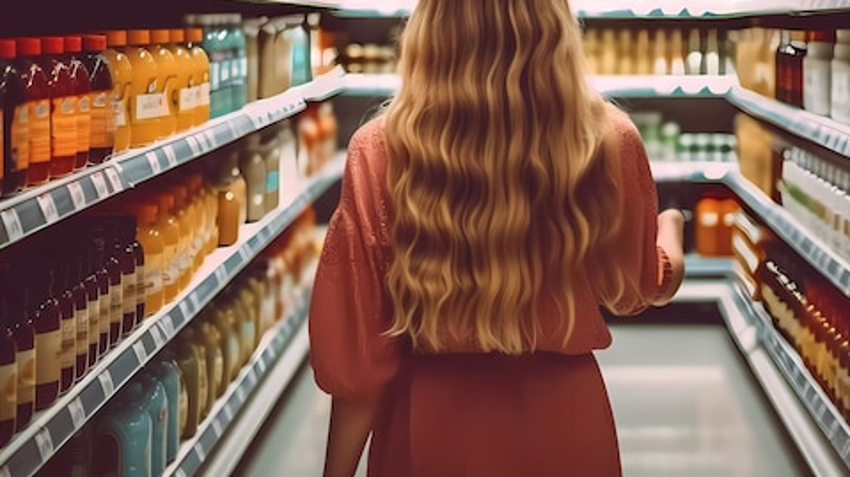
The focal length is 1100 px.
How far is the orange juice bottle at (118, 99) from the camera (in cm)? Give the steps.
Endpoints: (116, 29), (125, 150)
True span ≈ 28.7 cm
Span in the image = sqrt((125 - 116)^2 + (150 - 29)^2) = 121 px
Depth = focal length * true span / span in the image = 1100 * 28.7 / 121 = 260.9 cm
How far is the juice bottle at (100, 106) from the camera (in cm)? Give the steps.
Endpoints: (94, 34), (104, 161)
True span ≈ 27.3 cm
Span in the image = sqrt((104 - 94)^2 + (161 - 34)^2) = 127 px
Depth = focal length * true span / span in the image = 1100 * 27.3 / 127 = 236.5 cm
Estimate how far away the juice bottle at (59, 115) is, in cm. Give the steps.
Endpoints: (56, 36), (66, 174)
True span ≈ 27.2 cm
Span in the image = sqrt((66 - 56)^2 + (174 - 36)^2) = 138 px
Depth = focal length * true span / span in the image = 1100 * 27.2 / 138 = 216.8 cm
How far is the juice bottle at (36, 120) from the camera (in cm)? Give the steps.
Endpoints: (31, 37), (41, 184)
True span ≈ 27.5 cm
Span in the image = sqrt((41 - 31)^2 + (184 - 37)^2) = 147 px
Depth = focal length * true span / span in the image = 1100 * 27.5 / 147 = 205.8 cm
